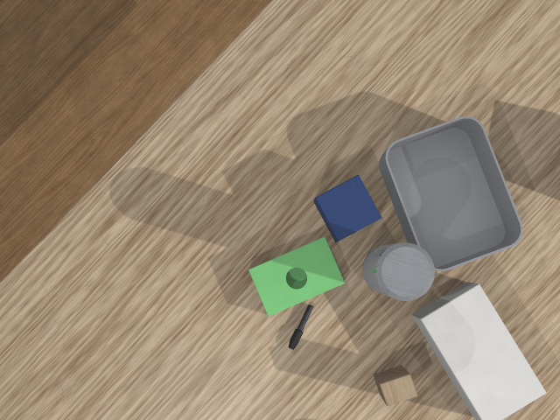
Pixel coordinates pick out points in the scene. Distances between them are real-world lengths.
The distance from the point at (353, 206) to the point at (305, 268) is 0.09m.
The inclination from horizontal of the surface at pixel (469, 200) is 0°.
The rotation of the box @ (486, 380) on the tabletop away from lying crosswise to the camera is 59°.
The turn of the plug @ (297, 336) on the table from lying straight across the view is 64°.
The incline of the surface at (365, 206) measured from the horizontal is 0°.
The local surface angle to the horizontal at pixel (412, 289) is 0°.
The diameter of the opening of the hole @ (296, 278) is 0.02m.
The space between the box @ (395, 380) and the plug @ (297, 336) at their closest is 0.09m.
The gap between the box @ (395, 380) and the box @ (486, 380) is 0.04m.
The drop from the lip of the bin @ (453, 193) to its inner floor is 0.05m.
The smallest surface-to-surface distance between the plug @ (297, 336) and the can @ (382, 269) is 0.06m.
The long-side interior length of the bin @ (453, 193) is 0.14m.
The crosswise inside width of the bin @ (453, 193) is 0.10m.
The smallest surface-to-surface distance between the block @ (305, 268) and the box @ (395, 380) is 0.10m.
